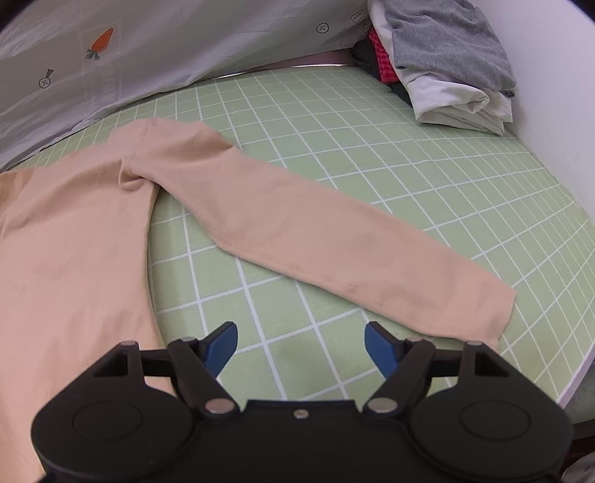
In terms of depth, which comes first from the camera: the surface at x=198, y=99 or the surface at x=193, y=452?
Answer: the surface at x=193, y=452
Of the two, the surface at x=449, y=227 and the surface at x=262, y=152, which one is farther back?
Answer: the surface at x=262, y=152
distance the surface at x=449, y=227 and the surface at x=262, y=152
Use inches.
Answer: 8.8 in
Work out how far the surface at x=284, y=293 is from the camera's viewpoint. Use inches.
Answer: 8.3 in
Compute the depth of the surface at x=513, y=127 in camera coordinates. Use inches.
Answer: 16.3 in
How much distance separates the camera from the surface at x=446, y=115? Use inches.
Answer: 14.4 in
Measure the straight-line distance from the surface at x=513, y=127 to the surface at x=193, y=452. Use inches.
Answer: 26.6 in
